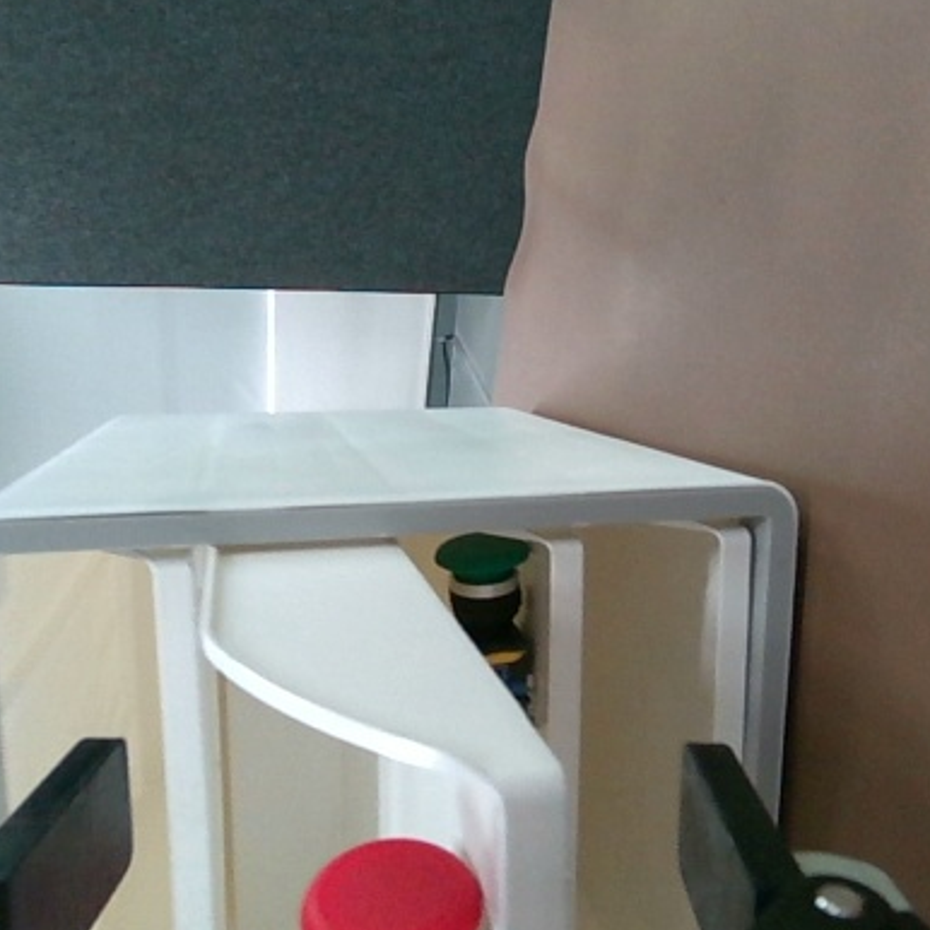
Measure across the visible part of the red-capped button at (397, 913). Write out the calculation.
Physical size ≈ 3.6 cm
Opposite edges: (302, 913), (480, 913)
Apparent size = 480 - 302 = 178 px
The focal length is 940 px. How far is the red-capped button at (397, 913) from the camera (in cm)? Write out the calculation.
Distance from the camera = focal length · physical size / apparent size = 940 · 3.6 / 178 = 19.0 cm
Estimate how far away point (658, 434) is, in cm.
47.1
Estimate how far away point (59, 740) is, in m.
0.37
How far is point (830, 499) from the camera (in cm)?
33.0
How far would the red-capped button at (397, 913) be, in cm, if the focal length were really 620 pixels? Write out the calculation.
Distance from the camera = focal length · physical size / apparent size = 620 · 3.6 / 178 = 12.5 cm
